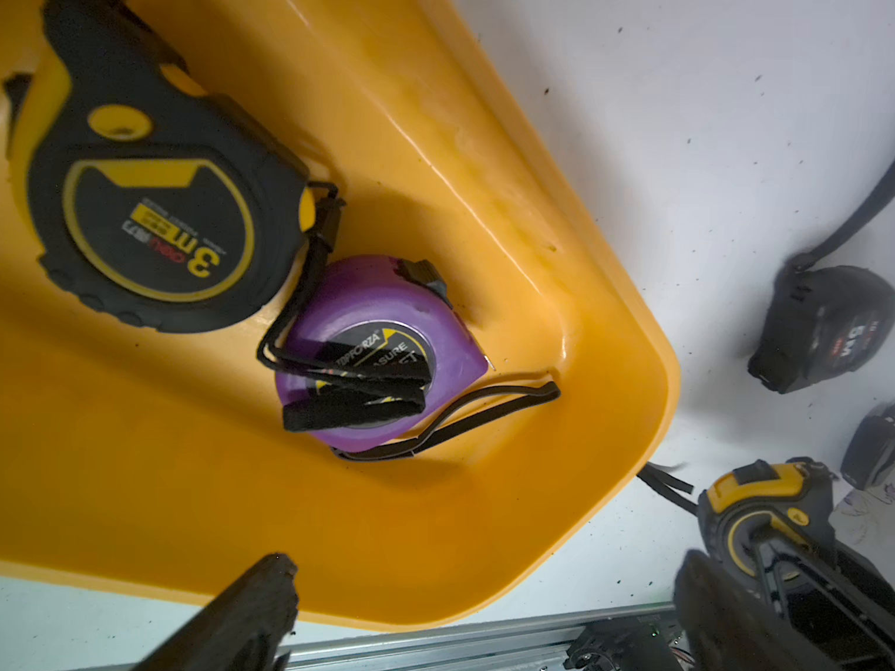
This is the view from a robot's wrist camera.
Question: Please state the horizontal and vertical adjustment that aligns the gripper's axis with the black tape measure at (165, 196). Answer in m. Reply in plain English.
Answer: To center the black tape measure at (165, 196) on the tool axis, the gripper moves 0.079 meters left and 0.075 meters up.

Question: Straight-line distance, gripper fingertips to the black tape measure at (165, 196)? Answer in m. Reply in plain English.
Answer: Straight-line range from the fingertips to the black tape measure at (165, 196): 0.116 meters.

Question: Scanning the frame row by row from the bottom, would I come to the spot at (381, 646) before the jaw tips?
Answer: Yes.

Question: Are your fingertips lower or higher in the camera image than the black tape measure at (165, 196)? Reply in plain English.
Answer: In the camera image, the fingertips appear lower than the black tape measure at (165, 196).

